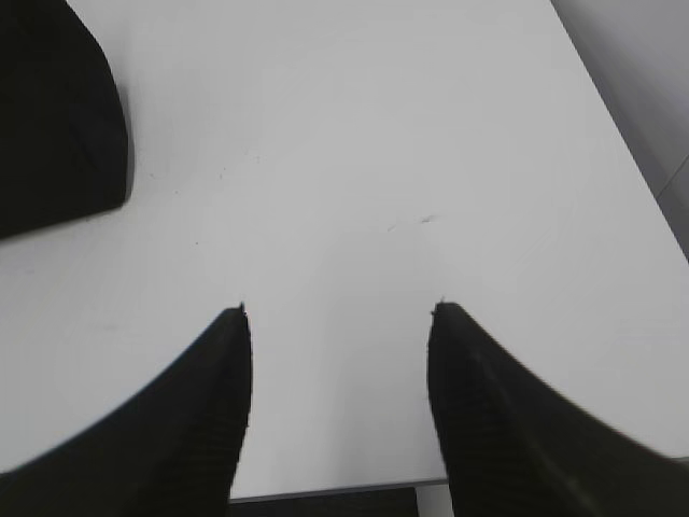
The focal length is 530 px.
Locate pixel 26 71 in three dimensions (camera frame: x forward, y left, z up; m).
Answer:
(0.322, 0.194, 0.101)

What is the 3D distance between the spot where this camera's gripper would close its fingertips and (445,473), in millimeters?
222

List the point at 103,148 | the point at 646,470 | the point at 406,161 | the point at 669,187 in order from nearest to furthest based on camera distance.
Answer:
1. the point at 646,470
2. the point at 103,148
3. the point at 406,161
4. the point at 669,187

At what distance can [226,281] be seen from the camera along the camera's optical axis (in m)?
0.38

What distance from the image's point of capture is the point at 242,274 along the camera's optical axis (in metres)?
0.38

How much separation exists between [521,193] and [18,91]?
351mm

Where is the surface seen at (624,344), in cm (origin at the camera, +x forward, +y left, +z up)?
(34.3, -17.9, -6.8)

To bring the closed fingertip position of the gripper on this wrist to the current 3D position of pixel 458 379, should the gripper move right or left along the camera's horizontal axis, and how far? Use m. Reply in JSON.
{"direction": "right", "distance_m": 0.022}

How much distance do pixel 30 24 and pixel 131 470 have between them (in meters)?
0.35

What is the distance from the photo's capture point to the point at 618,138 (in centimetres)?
43.8

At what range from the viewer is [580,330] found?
0.35 m

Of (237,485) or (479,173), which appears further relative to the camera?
(479,173)

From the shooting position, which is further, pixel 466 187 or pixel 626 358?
pixel 466 187

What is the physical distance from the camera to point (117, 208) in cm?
41.6

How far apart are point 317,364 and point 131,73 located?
13.27 inches

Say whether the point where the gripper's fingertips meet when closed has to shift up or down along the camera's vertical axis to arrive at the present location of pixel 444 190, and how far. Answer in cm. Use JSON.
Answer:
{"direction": "up", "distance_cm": 6.4}

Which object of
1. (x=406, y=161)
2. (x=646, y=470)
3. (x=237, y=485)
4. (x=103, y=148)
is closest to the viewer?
(x=646, y=470)

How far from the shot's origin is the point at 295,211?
408 millimetres

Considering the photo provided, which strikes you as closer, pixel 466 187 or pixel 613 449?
pixel 613 449

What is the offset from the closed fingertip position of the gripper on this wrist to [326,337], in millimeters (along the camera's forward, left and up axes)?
(231, 12, -40)

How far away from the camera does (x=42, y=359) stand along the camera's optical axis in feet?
1.15

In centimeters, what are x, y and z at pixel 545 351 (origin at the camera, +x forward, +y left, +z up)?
(34.2, -12.8, -7.3)

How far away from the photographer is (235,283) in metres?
0.38

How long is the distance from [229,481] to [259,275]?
0.28 metres

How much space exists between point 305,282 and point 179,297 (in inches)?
3.49

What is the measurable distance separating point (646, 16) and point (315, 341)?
417 millimetres

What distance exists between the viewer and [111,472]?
0.06 metres
